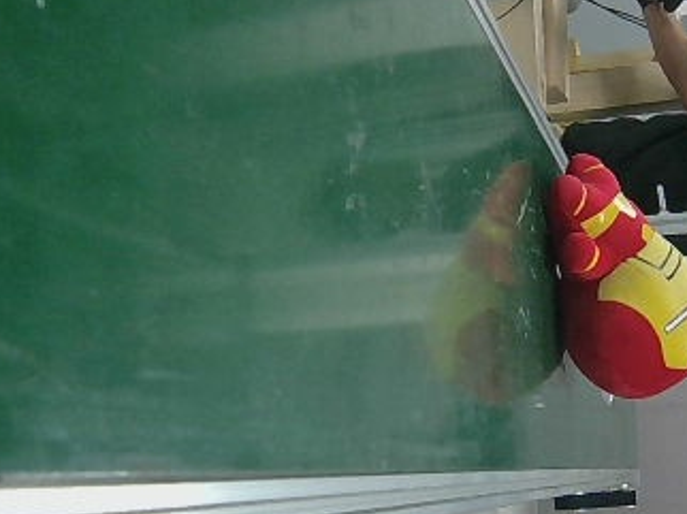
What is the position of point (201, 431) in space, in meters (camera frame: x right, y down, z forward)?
(-0.032, 0.041, 0.233)

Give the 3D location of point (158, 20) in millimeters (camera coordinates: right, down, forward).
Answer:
(-41, -53, 230)

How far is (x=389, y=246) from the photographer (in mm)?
380

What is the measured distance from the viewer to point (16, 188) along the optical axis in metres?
0.179

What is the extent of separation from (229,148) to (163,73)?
0.033 m

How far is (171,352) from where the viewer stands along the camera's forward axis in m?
0.223

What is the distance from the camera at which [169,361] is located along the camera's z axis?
0.730 feet

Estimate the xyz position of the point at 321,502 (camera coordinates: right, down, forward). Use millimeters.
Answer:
(-6, 73, 294)

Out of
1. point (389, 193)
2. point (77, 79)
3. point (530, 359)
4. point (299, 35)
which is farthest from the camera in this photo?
point (530, 359)

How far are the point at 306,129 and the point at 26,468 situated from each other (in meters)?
0.158

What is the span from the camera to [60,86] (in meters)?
0.193

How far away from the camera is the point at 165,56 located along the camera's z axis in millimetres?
232

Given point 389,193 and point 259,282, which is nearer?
point 259,282

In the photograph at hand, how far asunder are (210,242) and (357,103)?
0.433ft

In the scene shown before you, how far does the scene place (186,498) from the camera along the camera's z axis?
0.739 feet

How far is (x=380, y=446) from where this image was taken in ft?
1.152

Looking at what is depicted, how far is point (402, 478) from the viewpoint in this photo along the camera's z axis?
0.367 meters

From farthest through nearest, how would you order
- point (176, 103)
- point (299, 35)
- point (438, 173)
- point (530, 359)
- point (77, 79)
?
point (530, 359), point (438, 173), point (299, 35), point (176, 103), point (77, 79)

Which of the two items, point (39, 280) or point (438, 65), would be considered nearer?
point (39, 280)

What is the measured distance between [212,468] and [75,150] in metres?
0.083

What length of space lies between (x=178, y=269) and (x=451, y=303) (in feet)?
0.819

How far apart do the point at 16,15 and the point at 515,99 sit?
0.554 meters

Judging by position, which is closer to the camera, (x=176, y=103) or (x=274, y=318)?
(x=176, y=103)
